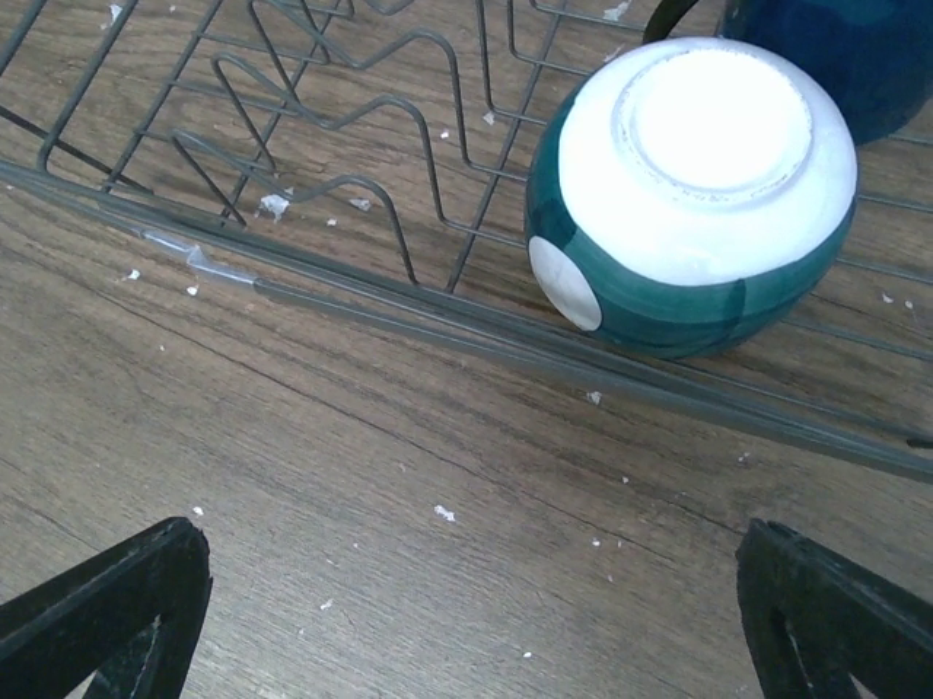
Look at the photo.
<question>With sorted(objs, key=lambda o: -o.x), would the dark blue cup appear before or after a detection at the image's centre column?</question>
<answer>before</answer>
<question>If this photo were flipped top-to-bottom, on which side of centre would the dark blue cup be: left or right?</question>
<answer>right</answer>
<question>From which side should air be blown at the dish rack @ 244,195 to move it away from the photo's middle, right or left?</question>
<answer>right</answer>
